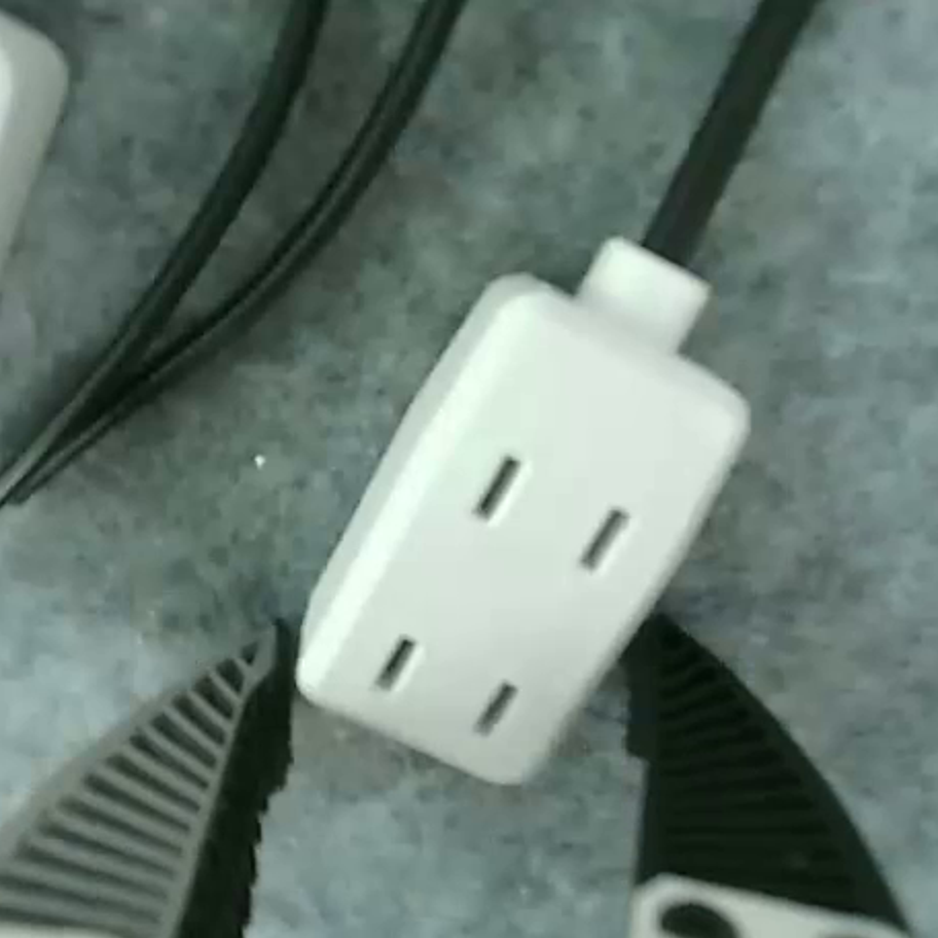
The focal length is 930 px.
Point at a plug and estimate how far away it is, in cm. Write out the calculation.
Pixel: (546, 484)
Edges: (406, 743), (665, 263)
Size in the image = sqrt((665 - 406)**2 + (743 - 263)**2) = 545 px
True size ~ 5.9 cm
Distance from the camera = focal length * true size / size in the image = 930 * 5.9 / 545 = 10.1 cm
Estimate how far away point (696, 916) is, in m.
0.074
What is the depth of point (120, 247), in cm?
10.7
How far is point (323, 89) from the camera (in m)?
0.099
